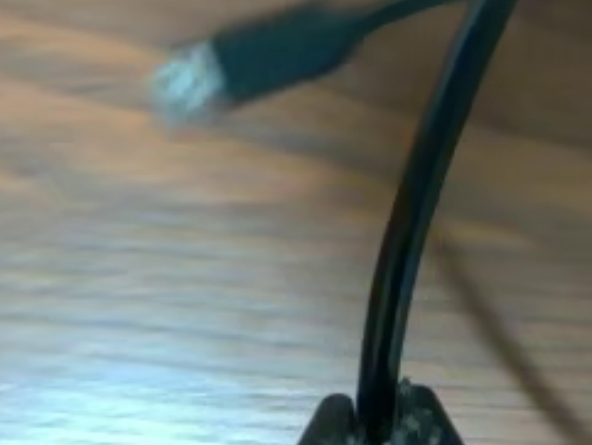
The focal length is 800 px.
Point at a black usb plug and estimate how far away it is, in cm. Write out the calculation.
Location: (283, 47)
Opposite edges: (152, 99), (356, 20)
Apparent size = sqrt((356 - 152)^2 + (99 - 20)^2) = 219 px
True size ≈ 4.7 cm
Distance from the camera = focal length * true size / apparent size = 800 * 4.7 / 219 = 17.2 cm
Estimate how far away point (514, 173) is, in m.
0.172
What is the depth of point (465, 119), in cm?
17.2
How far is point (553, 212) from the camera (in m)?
0.172
